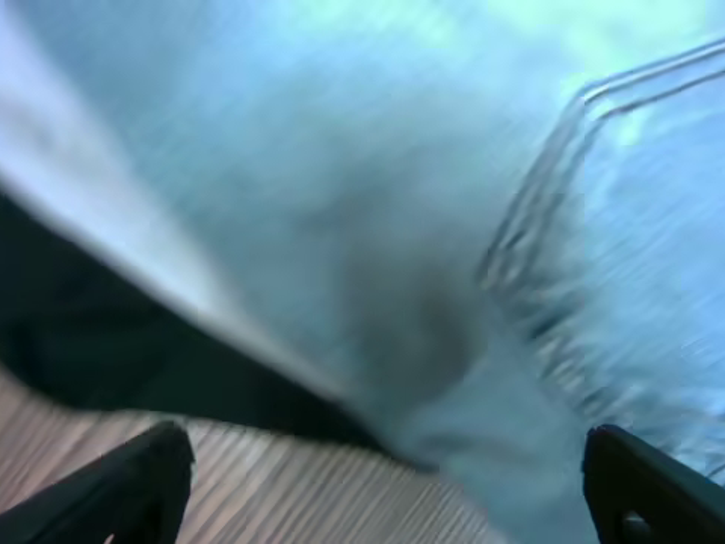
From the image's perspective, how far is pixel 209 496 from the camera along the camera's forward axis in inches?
7.83

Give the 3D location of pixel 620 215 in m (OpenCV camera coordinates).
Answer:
(0.097, -0.021, 0.180)

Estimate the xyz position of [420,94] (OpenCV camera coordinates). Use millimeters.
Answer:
(21, -63, 172)

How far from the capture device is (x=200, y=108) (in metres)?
0.170

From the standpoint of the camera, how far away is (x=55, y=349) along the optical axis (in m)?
0.187

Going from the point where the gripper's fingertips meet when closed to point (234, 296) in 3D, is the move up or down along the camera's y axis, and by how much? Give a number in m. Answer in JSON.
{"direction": "up", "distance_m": 0.025}

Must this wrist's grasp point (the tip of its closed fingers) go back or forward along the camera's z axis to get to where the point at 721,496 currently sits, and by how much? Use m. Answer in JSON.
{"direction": "back", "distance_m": 0.034}

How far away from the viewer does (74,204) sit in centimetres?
17.0

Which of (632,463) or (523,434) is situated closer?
(632,463)

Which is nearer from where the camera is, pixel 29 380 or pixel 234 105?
pixel 234 105

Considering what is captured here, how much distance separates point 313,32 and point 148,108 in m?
0.062

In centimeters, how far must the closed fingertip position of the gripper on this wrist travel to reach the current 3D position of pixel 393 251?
9.4

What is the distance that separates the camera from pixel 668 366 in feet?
0.607

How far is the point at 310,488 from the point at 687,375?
0.515 feet

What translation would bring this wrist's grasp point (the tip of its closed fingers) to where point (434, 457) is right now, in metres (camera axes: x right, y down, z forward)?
(0.025, 0.040, 0.102)

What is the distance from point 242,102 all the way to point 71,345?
10.8cm

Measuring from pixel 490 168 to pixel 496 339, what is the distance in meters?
0.064

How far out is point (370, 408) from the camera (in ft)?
0.631

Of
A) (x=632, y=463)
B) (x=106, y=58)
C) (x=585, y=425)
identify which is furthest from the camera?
(x=585, y=425)

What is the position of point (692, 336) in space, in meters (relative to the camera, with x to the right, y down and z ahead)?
(0.129, 0.025, 0.184)

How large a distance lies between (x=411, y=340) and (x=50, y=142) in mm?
141

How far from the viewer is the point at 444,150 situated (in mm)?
175

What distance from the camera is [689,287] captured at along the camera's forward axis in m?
0.184

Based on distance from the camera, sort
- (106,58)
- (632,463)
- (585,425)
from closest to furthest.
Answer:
(632,463) → (106,58) → (585,425)

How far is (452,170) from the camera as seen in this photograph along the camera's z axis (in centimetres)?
17.6

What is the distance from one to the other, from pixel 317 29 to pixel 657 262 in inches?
5.98
